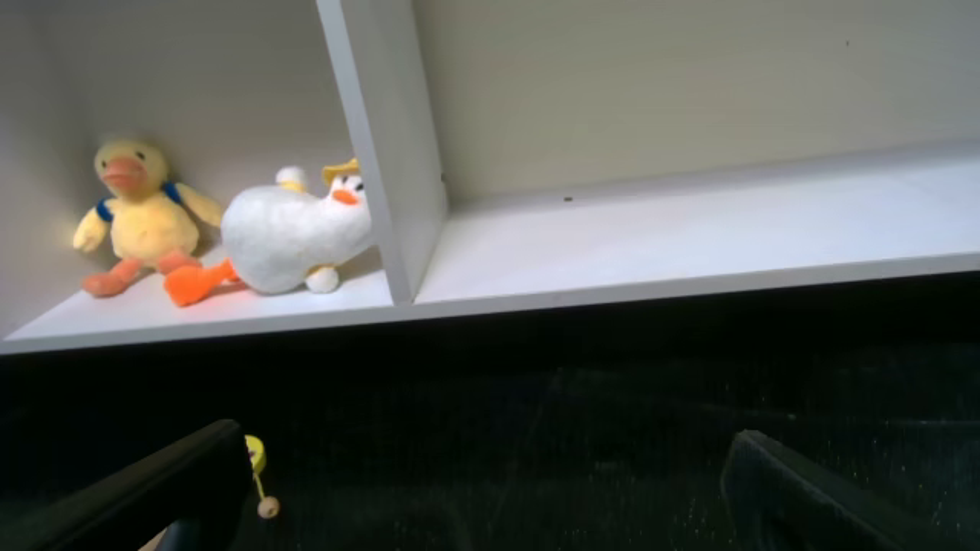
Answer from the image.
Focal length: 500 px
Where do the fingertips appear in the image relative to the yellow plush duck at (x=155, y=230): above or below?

Below.

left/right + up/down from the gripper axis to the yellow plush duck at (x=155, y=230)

Left 28.4cm, down 8.7cm.

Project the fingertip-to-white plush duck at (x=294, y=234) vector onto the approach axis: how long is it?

23.0cm.

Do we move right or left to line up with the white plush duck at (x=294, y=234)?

Left.

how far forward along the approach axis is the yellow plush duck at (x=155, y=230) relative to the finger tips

30.8cm.

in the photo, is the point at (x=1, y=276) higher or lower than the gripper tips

Higher.

